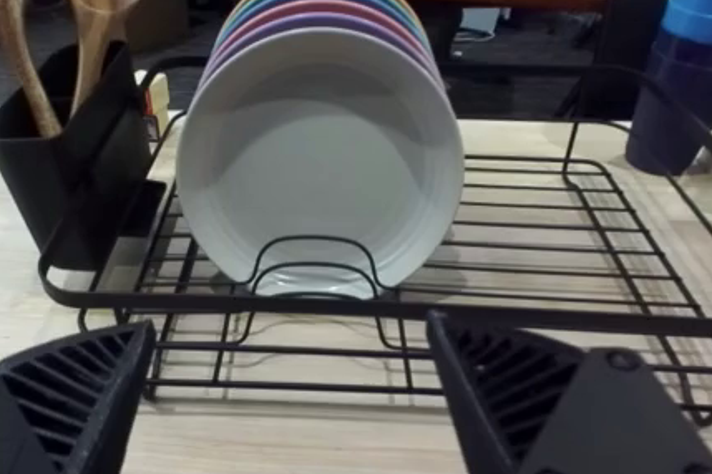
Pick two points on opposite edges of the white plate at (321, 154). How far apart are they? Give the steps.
Actual size: about 17.3 cm
Edge pixels: (178, 157), (461, 167)
Size in the image = sqrt((461 - 178)^2 + (167 - 157)^2) = 283 px
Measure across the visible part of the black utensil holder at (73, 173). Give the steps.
Actual size: about 13.3 cm
Edge pixels: (42, 67), (126, 236)
Size in the image = sqrt((126 - 42)^2 + (236 - 67)^2) = 189 px
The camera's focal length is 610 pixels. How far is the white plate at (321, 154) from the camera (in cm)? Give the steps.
Depth = focal length * actual size / size in the image = 610 * 17.3 / 283 = 37.3 cm
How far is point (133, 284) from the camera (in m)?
0.44
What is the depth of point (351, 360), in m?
0.38
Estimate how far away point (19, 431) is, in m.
0.12
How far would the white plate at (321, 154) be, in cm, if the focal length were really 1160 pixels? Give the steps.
Depth = focal length * actual size / size in the image = 1160 * 17.3 / 283 = 70.9 cm
